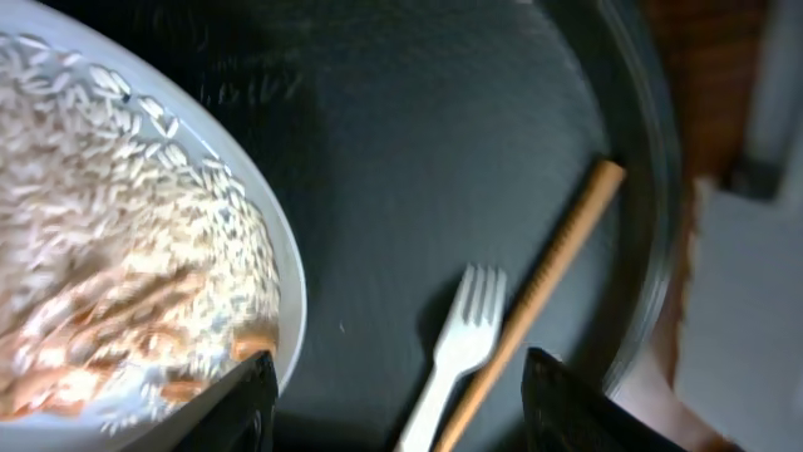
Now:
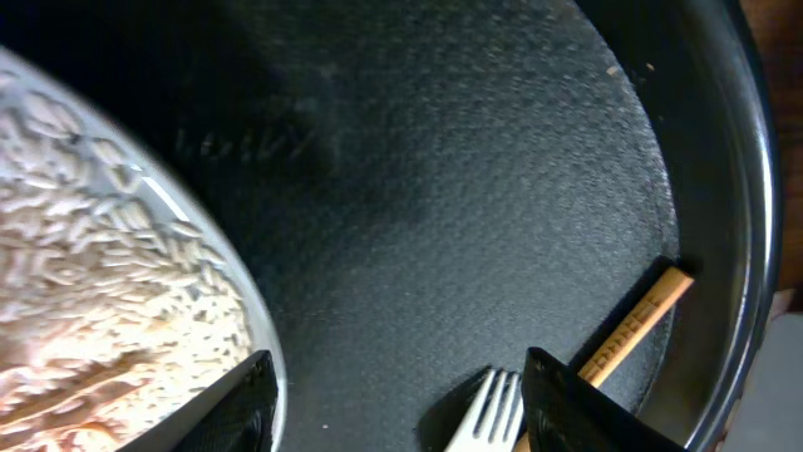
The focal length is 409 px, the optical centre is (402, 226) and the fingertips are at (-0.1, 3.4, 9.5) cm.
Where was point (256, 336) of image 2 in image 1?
[277, 248]
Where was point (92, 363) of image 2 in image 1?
[156, 276]
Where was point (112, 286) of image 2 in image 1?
[165, 212]
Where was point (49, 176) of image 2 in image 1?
[112, 128]
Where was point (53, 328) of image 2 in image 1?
[127, 245]
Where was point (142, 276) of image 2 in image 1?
[185, 203]
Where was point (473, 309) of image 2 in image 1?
[450, 214]
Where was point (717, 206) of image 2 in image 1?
[626, 102]
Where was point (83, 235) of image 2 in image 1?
[139, 173]
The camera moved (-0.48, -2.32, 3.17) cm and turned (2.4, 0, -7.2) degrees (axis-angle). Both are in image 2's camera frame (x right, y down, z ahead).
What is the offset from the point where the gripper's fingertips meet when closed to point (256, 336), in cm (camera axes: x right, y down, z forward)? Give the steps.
Same point in image 1: (277, 248)
Lens distortion: small
Corrected for the turn = (277, 248) rotated by (-2.4, 0, 7.2) degrees = (274, 249)
Shift in y = 249 - 336 = -87 px
Pixels from centre = 249 - 226 = 23 px
Depth = (focal length × move down - pixels from centre × move ahead) / shift = (409 × (-2.32) - 23 × 3.17) / (-87) = (-948.88 - 72.91) / (-87) = -1021.79 / (-87) = 11.7 cm
Right of the camera = (x - centre x) × depth / focal length = (256 - 402) × 11.7 / 409 = -4.2 cm
Down from the camera = (y - centre y) × depth / focal length = (336 - 226) × 11.7 / 409 = 3.1 cm
Offset = (right, down, depth) - fingertips = (-4.2, 3.1, 11.7) - (-0.1, 3.4, 9.5) = (-4.1, -0.3, 2.2) cm
Between the fingers? no
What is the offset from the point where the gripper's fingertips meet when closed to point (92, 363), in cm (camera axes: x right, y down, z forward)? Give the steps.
Same point in image 1: (156, 276)
Lens distortion: small
Corrected for the turn = (156, 276) rotated by (-2.4, 0, 7.2) degrees = (149, 262)
Shift in y = 262 - 363 = -101 px
Pixels from centre = 262 - 226 = 36 px
Depth = (focal length × move down - pixels from centre × move ahead) / shift = (409 × (-2.32) - 36 × 3.17) / (-101) = (-948.88 - 114.12) / (-101) = -1063 / (-101) = 10.5 cm
Right of the camera ≈ -8.1 cm
Down from the camera ≈ 3.6 cm
Offset = (right, down, depth) - fingertips = (-8.1, 3.6, 10.5) - (-0.1, 3.4, 9.5) = (-8.0, 0.2, 1.0) cm
Between the fingers? no
